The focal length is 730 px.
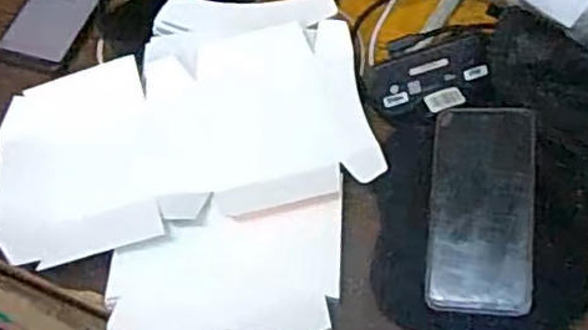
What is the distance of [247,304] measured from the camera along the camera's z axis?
570 millimetres

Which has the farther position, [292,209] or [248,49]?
[248,49]

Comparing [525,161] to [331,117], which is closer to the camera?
[525,161]

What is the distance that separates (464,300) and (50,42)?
0.457 m

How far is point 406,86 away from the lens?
0.613 m

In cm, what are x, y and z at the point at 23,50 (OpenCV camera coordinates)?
(-25.7, -11.0, 71.4)

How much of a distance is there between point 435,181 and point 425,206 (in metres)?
0.021

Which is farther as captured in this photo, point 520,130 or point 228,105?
point 228,105

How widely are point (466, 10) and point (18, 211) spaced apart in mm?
434

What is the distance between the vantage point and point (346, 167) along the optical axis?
60.2cm

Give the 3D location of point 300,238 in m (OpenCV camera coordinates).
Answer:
(0.006, 0.058, 0.582)

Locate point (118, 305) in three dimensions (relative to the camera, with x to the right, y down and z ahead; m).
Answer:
(-0.133, 0.107, 0.576)

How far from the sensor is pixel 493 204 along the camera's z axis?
0.555 metres

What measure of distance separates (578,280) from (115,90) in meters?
0.419

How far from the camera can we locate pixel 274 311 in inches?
22.25

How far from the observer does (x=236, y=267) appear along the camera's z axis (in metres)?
0.578

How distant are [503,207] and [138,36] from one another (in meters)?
0.400

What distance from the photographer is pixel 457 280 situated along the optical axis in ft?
1.797

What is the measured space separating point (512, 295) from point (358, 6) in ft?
1.056

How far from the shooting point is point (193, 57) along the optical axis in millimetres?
667
